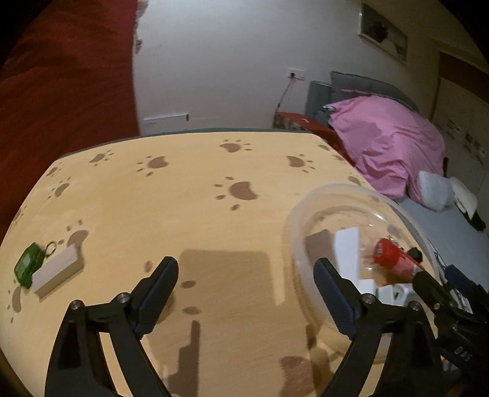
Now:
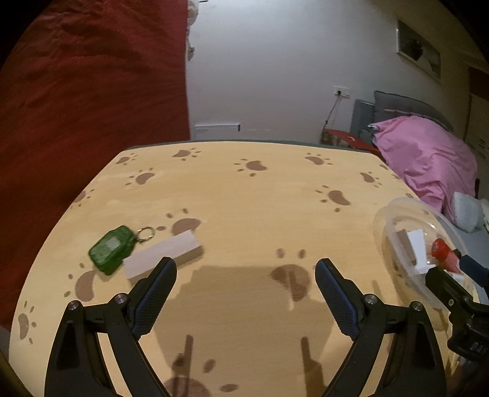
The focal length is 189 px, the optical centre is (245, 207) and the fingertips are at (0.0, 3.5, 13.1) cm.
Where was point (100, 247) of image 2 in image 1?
[20, 264]
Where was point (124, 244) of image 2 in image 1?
[33, 260]
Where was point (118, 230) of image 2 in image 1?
[31, 247]
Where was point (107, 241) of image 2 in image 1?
[24, 259]
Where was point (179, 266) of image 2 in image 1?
[67, 279]
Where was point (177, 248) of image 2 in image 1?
[63, 262]
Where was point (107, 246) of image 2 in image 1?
[23, 263]
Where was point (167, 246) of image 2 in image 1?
[58, 260]
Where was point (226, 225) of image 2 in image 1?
[107, 235]
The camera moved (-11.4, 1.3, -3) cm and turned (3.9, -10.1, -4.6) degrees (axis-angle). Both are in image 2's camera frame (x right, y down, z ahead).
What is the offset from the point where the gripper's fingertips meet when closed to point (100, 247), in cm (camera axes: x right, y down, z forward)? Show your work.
Same point in image 1: (20, 264)
Lens distortion: too large to triangulate
Estimated depth ~ 17.5 cm
Right of the camera ~ -17.4 cm
Down from the camera ~ 4.8 cm
From the fingertips = (right, down, depth) - fingertips = (-17.4, 4.8, 17.5) - (0.0, 3.5, 13.1) = (-17.4, 1.3, 4.4) cm
Between the fingers? no
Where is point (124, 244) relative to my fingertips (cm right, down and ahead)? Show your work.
Same point in image 1: (33, 260)
Lens distortion: too large to triangulate
Estimated depth ~ 18.5 cm
Right of the camera ~ -14.1 cm
Down from the camera ~ 4.3 cm
From the fingertips = (right, down, depth) - fingertips = (-14.1, 4.3, 18.5) - (0.0, 3.5, 13.1) = (-14.1, 0.8, 5.4) cm
Between the fingers? no
